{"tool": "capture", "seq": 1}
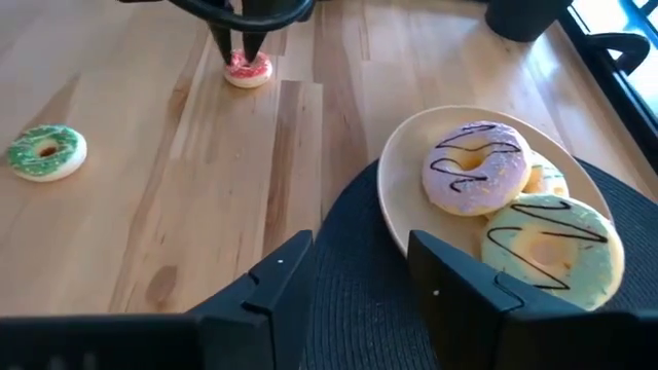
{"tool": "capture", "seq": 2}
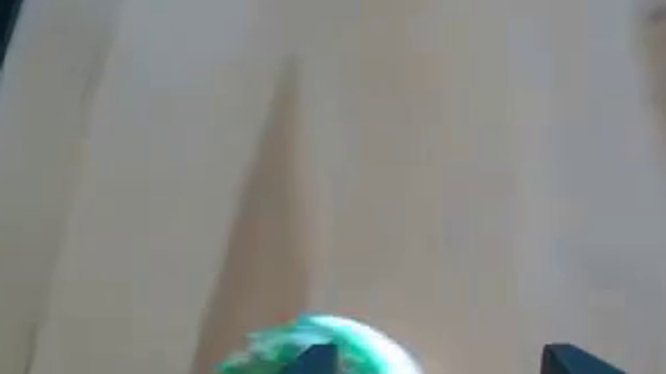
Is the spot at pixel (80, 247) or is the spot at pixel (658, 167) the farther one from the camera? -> the spot at pixel (80, 247)
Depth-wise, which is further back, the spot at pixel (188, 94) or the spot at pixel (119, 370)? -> the spot at pixel (188, 94)
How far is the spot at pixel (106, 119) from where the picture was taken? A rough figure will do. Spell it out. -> ten inches
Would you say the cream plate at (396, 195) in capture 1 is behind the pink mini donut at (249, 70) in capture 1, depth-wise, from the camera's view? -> no
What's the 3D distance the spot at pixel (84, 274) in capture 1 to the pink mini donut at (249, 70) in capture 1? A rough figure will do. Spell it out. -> nine inches
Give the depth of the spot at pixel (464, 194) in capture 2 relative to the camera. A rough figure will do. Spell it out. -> seven inches
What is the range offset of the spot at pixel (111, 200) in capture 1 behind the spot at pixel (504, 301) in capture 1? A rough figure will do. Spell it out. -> eight inches
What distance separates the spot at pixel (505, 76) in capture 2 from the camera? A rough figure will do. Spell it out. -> seven inches
